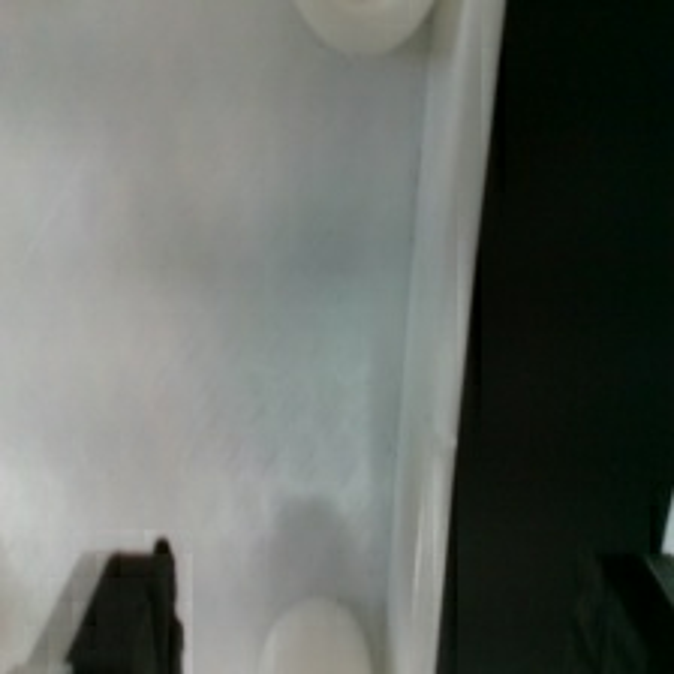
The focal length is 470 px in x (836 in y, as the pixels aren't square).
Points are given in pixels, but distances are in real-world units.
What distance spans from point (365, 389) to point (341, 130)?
0.040 metres

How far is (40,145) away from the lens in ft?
0.377

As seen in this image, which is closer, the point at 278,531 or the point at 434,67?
the point at 434,67

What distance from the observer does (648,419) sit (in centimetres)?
14.0

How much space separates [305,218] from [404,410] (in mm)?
41

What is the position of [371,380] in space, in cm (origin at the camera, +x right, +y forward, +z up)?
(0.8, 13.2, -0.8)

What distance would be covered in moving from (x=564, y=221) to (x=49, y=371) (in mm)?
137

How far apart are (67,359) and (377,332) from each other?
0.268ft

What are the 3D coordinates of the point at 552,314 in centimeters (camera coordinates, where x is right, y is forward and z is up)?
(5.8, 13.1, 0.3)

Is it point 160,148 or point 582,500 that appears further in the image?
point 582,500

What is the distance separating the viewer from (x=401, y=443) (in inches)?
5.35

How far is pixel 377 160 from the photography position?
120 mm

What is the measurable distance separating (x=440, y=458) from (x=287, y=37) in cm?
7.7

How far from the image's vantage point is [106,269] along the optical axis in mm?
121

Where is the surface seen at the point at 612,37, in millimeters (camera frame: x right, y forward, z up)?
(67, 119, 41)

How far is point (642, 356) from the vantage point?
13.6 centimetres

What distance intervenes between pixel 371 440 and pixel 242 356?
39 millimetres

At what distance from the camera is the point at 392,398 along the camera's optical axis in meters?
0.133

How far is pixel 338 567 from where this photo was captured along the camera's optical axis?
0.142 metres

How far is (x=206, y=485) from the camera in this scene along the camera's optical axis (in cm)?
13.4
